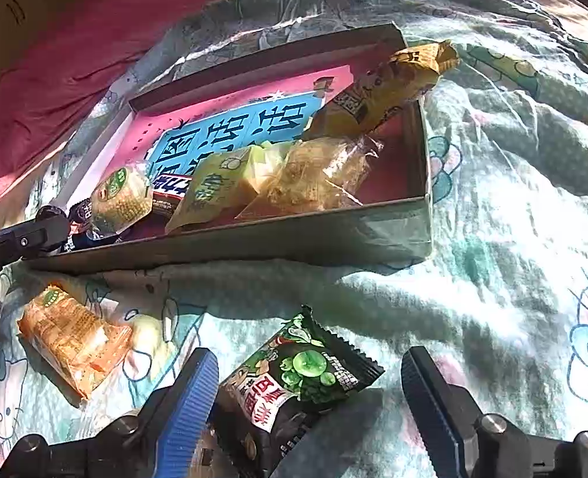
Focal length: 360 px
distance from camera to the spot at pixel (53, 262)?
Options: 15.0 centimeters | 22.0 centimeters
22.0 centimeters
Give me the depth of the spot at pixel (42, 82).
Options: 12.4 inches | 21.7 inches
21.7 inches
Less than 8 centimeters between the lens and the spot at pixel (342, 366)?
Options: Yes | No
No
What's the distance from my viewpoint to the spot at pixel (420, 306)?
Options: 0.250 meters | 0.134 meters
0.134 meters
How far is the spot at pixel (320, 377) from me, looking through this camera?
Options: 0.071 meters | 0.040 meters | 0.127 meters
0.127 meters
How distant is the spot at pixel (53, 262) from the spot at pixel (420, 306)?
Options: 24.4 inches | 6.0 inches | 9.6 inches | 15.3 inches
9.6 inches
